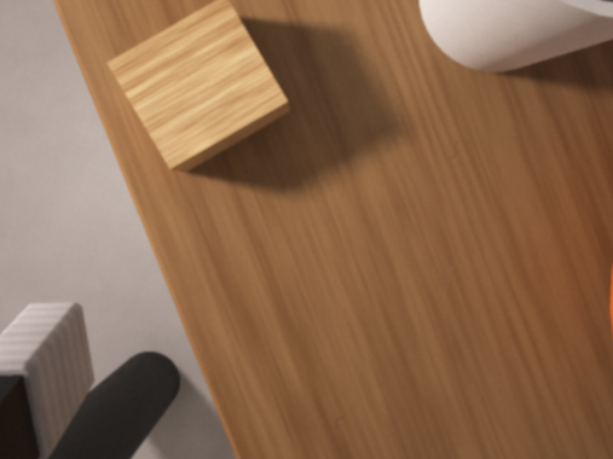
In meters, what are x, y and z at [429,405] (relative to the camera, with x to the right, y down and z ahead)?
(0.047, 0.067, 0.252)

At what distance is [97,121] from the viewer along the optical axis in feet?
3.26

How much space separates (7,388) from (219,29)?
159mm

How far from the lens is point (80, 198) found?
3.271 feet

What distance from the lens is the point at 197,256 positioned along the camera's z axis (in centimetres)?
25.1

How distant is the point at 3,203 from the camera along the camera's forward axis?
999 mm

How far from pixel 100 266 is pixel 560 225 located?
0.85 meters

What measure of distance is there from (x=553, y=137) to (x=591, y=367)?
9.0 centimetres

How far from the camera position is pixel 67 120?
0.99 meters

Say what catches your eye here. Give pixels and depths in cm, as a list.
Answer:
- cup (548,18): 14.8 cm
- block (200,86): 22.5 cm

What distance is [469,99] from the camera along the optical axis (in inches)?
9.75

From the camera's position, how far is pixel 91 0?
248mm

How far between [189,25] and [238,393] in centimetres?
13.2

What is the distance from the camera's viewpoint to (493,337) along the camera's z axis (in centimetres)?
25.1

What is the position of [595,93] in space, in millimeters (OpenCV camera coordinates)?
(110, -52, 247)
